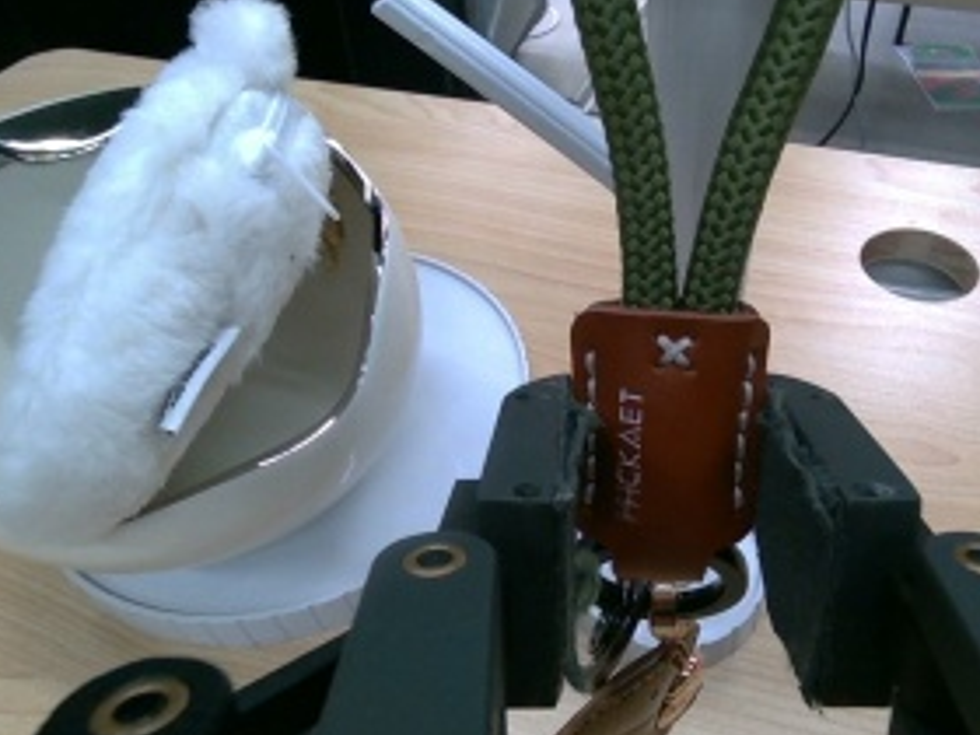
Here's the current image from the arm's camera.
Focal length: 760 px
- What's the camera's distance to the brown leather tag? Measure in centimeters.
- 8.2 cm.
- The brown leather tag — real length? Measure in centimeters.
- 3.0 cm.
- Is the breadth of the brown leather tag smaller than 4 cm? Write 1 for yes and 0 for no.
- 1
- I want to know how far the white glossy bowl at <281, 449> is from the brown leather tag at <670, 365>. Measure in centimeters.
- 13.1 cm.
